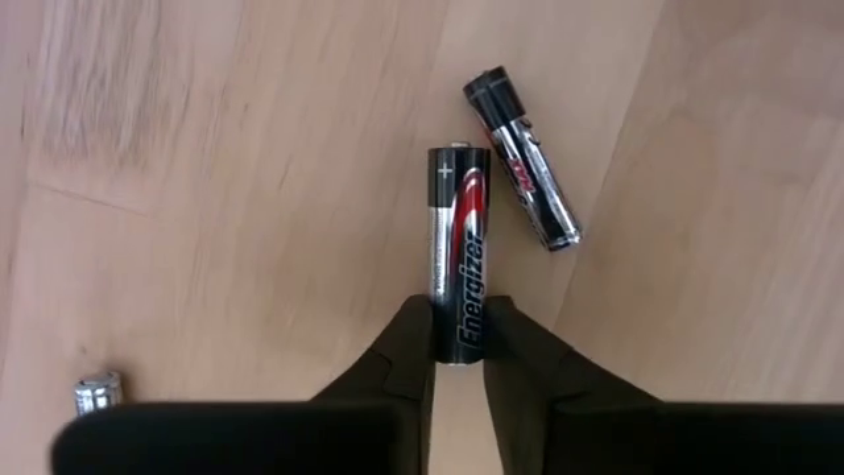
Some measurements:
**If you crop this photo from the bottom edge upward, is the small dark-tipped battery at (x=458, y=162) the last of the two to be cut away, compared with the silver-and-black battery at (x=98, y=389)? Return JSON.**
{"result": "yes"}

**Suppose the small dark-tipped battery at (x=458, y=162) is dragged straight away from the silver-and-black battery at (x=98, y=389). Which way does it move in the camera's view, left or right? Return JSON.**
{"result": "right"}

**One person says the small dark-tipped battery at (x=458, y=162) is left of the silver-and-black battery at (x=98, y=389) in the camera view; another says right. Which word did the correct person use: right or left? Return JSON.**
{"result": "right"}

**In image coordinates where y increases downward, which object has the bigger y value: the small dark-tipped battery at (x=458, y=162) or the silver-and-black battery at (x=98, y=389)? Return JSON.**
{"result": "the silver-and-black battery"}

